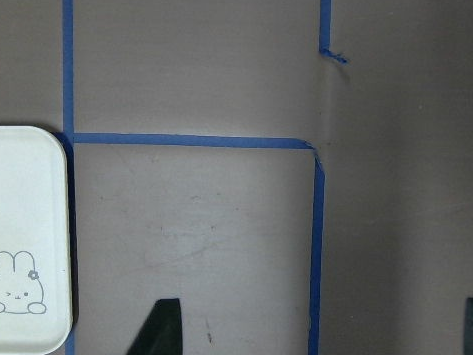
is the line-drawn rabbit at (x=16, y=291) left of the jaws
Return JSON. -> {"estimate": true}
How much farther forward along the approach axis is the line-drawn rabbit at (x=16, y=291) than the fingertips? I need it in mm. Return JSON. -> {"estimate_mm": 277}
